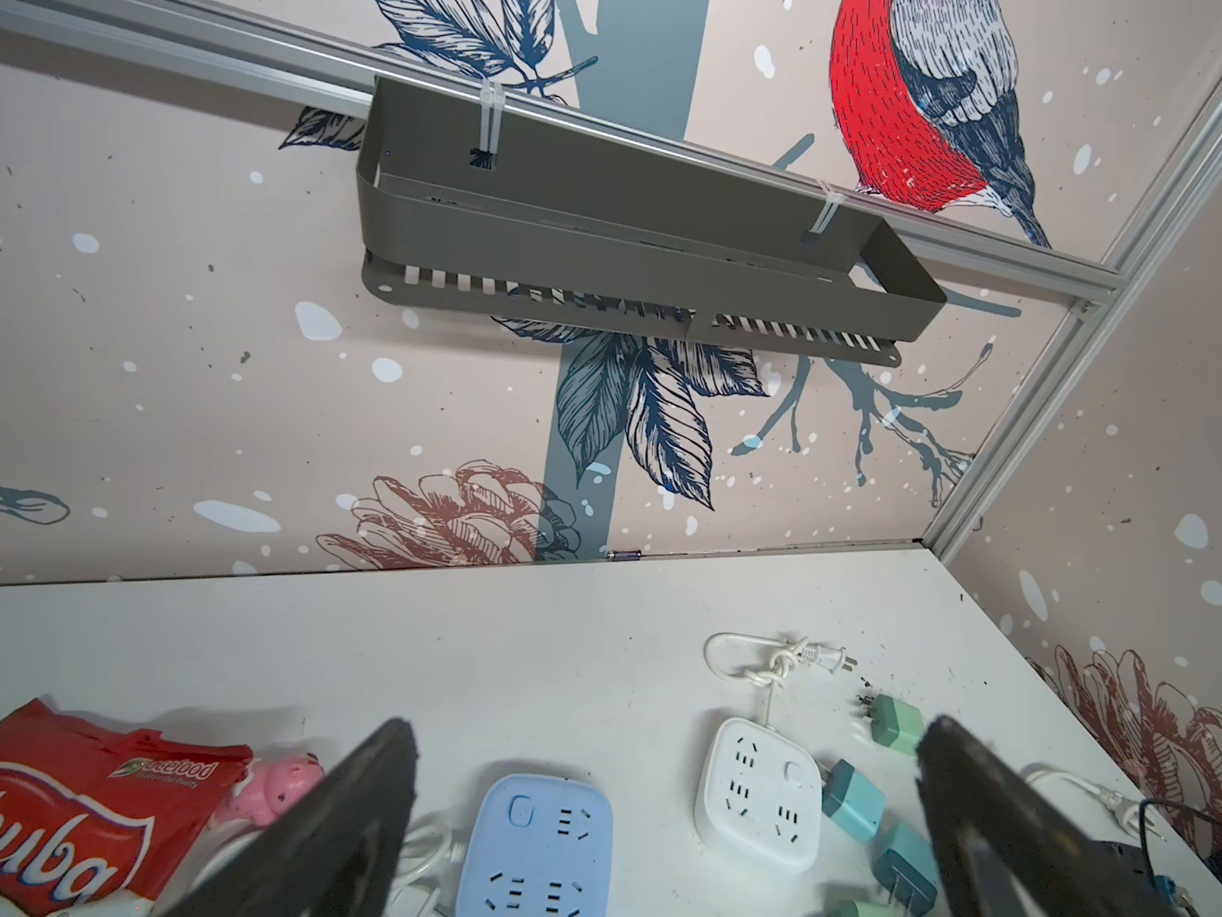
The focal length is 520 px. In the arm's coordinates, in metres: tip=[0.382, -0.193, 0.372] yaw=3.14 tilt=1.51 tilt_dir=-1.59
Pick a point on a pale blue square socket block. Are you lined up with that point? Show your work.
Pale blue square socket block: at (539, 841)
Going straight down, the gripper lands: below the picture
Gap right in the picture ≈ 0.000 m
Gap up in the picture ≈ 0.124 m
Picture right, in the arm's axes = (cos(yaw), sin(yaw)) = (cos(3.14), sin(3.14)) = (-1.000, 0.002)
Picture up, in the arm's axes = (-sin(yaw), cos(yaw)) = (-0.002, -1.000)
Move = gap right * picture right + gap up * picture up = 0.000 * (-1.000, 0.002) + 0.124 * (-0.002, -1.000) = (0.000, -0.124) m
Goal = tip + move = (0.382, -0.193) + (0.000, -0.124) = (0.382, -0.317) m
Length of the move = sqrt(0.000^2 + (-0.124)^2) = 0.124 m
Lined up (within 0.02 m)? 0.124 >= 0.02, so no
